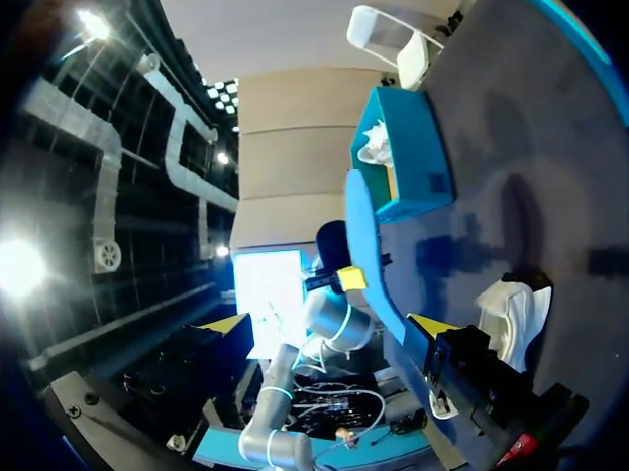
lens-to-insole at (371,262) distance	0.20 m
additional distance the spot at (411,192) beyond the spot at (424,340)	0.30 m
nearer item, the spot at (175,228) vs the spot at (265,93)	the spot at (265,93)
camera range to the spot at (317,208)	2.23 m
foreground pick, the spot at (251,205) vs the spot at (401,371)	the spot at (401,371)
